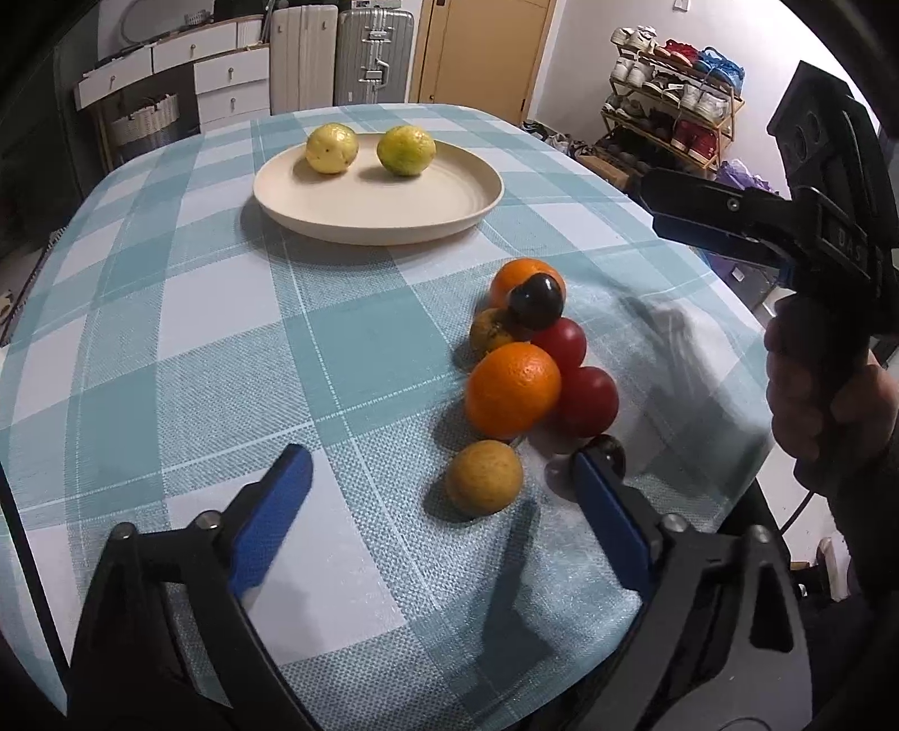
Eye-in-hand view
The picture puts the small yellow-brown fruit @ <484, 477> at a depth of 11.0 centimeters.
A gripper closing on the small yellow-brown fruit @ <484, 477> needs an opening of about 3.0 centimeters.
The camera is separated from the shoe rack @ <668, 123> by 112.5 centimeters.
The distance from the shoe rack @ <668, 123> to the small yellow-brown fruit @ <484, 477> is 189.1 centimeters.
